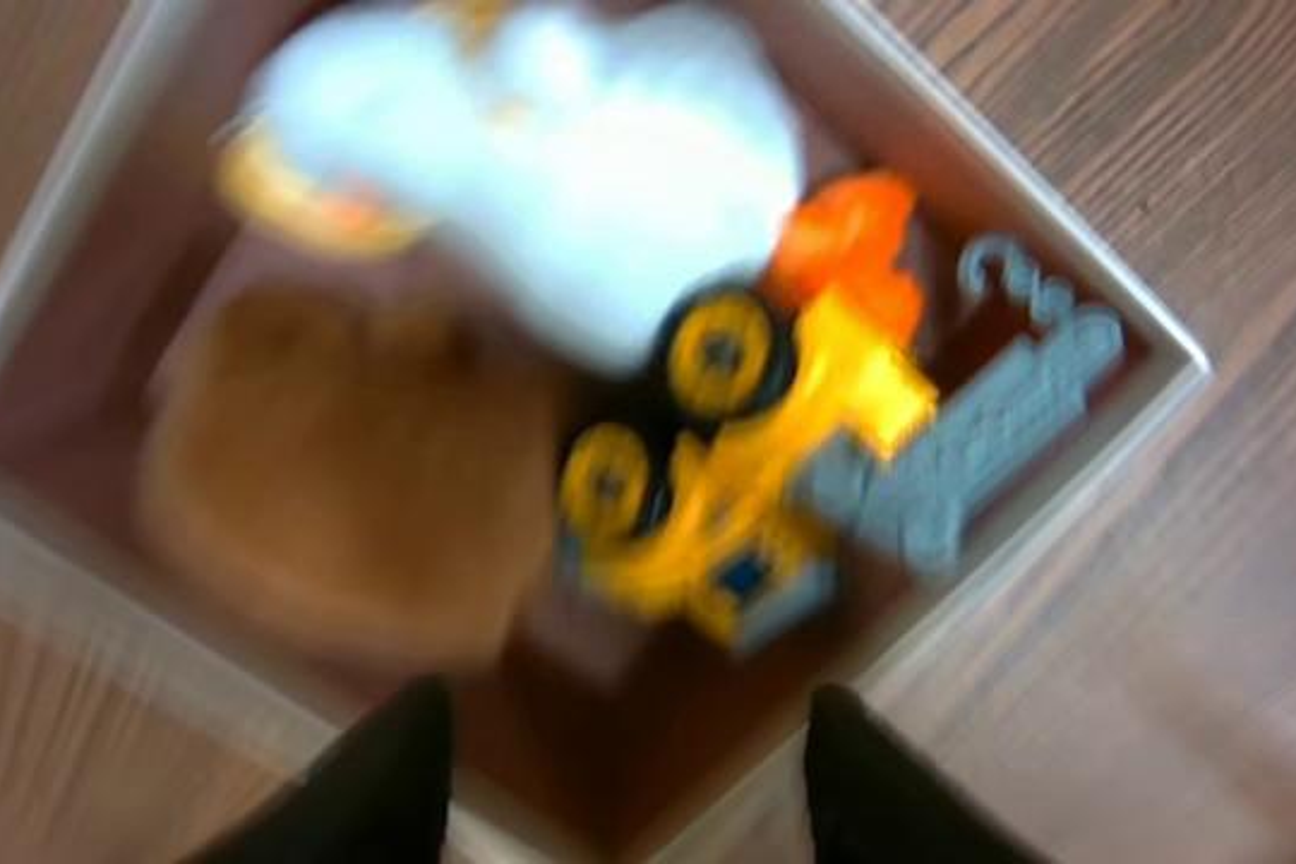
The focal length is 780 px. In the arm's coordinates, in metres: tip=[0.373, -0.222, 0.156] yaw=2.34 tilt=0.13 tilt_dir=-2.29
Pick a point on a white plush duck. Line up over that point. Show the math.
White plush duck: pixel (589, 140)
Where the gripper would land: (632, 443)
Gap right in the image ≈ -0.010 m
Gap up in the image ≈ 0.068 m
Image right, in the arm's axes = (cos(yaw), sin(yaw)) = (cos(2.34), sin(2.34)) = (-0.696, 0.718)
Image up, in the arm's axes = (-sin(yaw), cos(yaw)) = (-0.718, -0.696)
Move = gap right × image right + gap up × image up = -0.010 × (-0.696, 0.718) + 0.068 × (-0.718, -0.696) = (-0.042, -0.055) m
Goal = tip + move = (0.373, -0.222) + (-0.042, -0.055) = (0.331, -0.277) m
Distance to move = √((-0.042)² + (-0.055)²) = 0.069 m
Lined up to begin with (within 0.02 m)? 0.069 ≥ 0.02, so no
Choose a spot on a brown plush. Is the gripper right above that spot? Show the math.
Brown plush: pixel (354, 447)
Where the gripper would land: (632, 443)
Gap right in the image ≈ -0.064 m
Gap up in the image ≈ 0.001 m
Image right, in the arm's axes = (cos(yaw), sin(yaw)) = (cos(2.34), sin(2.34)) = (-0.696, 0.718)
Image up, in the arm's axes = (-sin(yaw), cos(yaw)) = (-0.718, -0.696)
Move = gap right × image right + gap up × image up = -0.064 × (-0.696, 0.718) + 0.001 × (-0.718, -0.696) = (0.044, -0.047) m
Goal = tip + move = (0.373, -0.222) + (0.044, -0.047) = (0.417, -0.269) m
Distance to move = √(0.044² + (-0.047)²) = 0.064 m
Lined up (within 0.02 m)? 0.064 ≥ 0.02, so no
